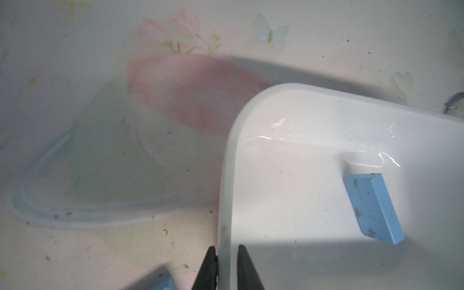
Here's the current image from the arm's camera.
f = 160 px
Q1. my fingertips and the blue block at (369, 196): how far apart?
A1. I estimate 0.158 meters.

